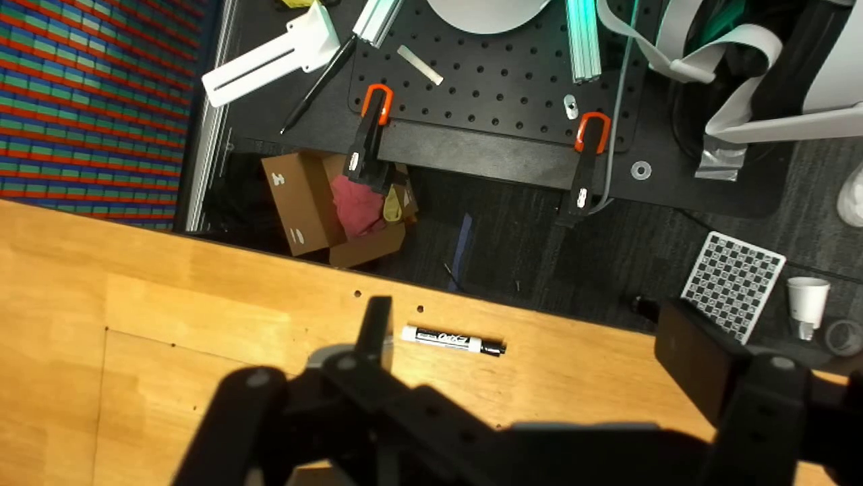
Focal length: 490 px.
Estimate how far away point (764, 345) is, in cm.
143.9
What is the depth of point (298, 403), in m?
0.109
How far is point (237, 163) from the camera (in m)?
1.630
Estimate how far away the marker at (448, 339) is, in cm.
57.9
